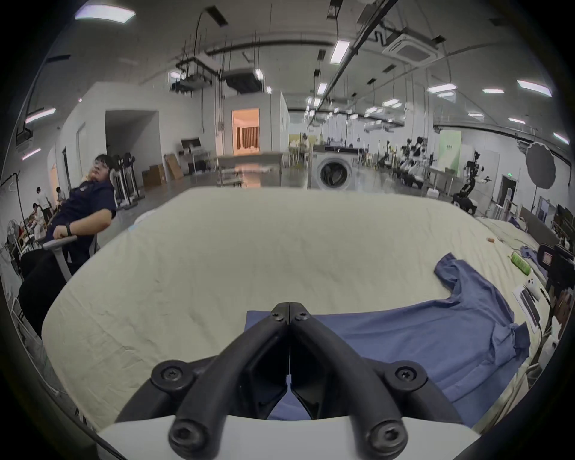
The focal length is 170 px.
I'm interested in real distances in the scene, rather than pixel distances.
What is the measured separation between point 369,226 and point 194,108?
736.4 cm

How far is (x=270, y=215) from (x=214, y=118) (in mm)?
6660

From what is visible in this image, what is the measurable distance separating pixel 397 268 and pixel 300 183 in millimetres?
3582

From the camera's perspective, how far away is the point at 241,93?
513.7cm

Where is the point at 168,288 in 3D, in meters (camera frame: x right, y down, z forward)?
(-0.252, 0.124, 0.288)

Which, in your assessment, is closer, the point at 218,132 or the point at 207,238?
the point at 207,238

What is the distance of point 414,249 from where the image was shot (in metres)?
0.43

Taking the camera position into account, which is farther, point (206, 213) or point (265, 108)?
point (265, 108)

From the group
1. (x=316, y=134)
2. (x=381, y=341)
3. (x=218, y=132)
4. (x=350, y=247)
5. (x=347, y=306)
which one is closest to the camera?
(x=381, y=341)

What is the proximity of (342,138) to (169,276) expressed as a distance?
8.49 metres

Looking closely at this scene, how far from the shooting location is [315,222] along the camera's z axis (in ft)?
1.89

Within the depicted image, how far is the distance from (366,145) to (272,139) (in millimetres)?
4443

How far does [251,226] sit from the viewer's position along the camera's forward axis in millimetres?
544

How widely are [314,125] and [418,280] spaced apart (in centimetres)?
843.0

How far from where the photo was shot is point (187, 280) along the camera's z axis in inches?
12.47

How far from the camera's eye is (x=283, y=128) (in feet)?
21.16

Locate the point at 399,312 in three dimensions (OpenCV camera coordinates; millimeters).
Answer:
(161, 119, 191)

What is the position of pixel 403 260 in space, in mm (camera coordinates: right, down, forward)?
(313, 83, 387)

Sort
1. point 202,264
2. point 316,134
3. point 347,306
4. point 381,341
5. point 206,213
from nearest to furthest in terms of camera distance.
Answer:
1. point 381,341
2. point 347,306
3. point 202,264
4. point 206,213
5. point 316,134

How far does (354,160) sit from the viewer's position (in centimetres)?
191.9

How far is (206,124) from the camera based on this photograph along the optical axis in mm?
5166

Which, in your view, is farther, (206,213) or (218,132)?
(218,132)

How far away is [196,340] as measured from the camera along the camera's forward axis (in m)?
0.20
